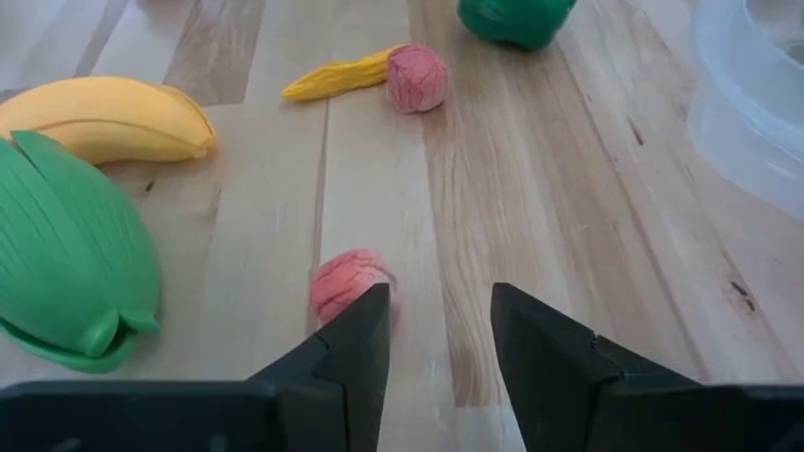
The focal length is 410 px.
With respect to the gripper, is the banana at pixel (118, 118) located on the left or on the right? left
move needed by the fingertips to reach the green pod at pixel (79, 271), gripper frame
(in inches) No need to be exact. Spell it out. left by four inches / up by zero inches / forward by zero inches
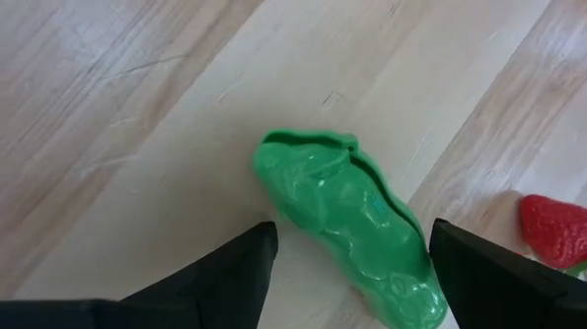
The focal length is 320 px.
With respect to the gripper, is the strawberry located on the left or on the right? right
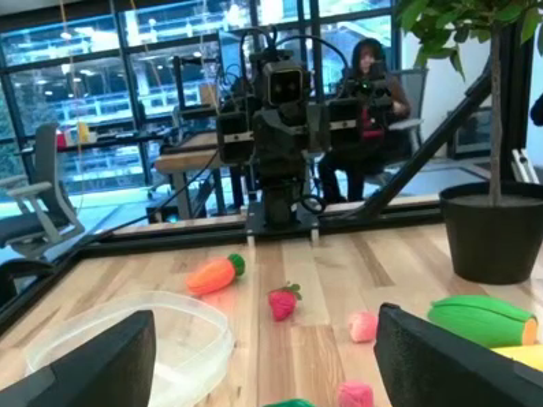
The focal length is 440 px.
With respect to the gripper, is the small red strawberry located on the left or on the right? right
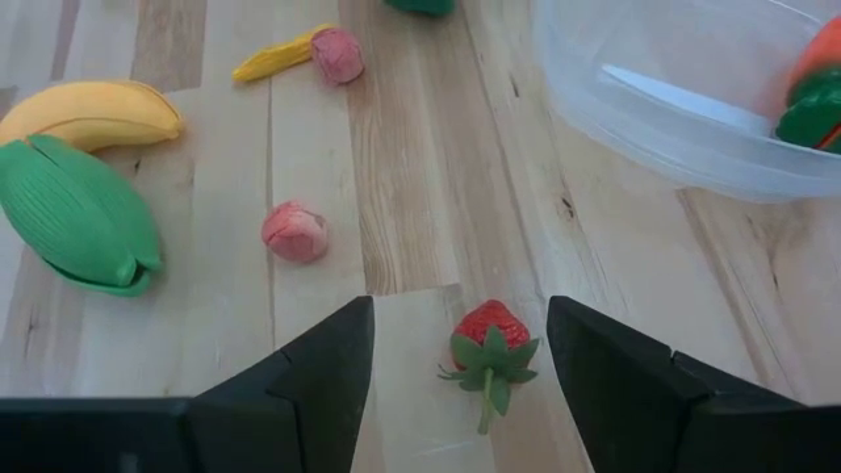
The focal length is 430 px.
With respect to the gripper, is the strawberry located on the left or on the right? right
